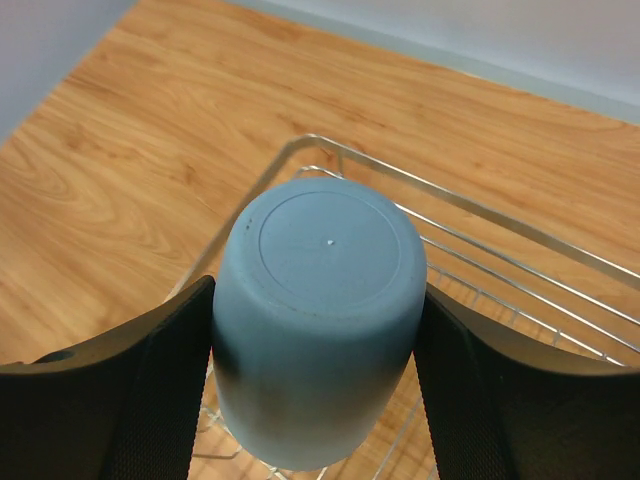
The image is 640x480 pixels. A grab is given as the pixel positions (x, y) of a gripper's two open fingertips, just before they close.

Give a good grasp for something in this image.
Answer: [[453, 224], [462, 190]]

